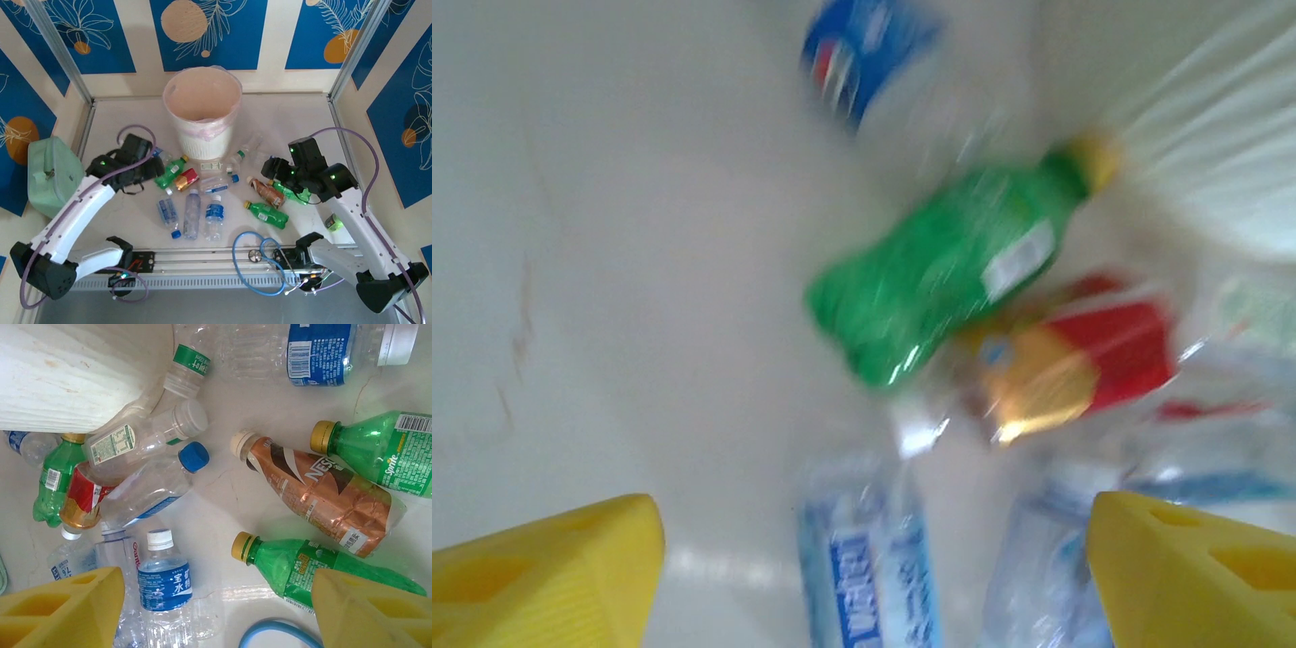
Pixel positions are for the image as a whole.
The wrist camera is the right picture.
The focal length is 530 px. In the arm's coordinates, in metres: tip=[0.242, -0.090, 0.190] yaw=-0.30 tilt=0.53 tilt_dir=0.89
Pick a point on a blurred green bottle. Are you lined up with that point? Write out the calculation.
Blurred green bottle: pixel (940, 277)
Spot straight below the gripper: (797, 406)
Error right in the image ≈ 0.054 m
Error up in the image ≈ 0.058 m
Image right, in the arm's axes = (cos(yaw), sin(yaw)) = (cos(-0.30), sin(-0.30)) = (0.955, -0.296)
Image up, in the arm's axes = (-sin(yaw), cos(yaw)) = (0.296, 0.955)
Move = error right × image right + error up × image up = 0.054 × (0.955, -0.296) + 0.058 × (0.296, 0.955) = (0.069, 0.039) m
Target = tip + move = (0.242, -0.090) + (0.069, 0.039) = (0.311, -0.051) m
Distance to move = √(0.069² + 0.039²) = 0.079 m
Lined up (within 0.02 m)? 0.079 ≥ 0.02, so no
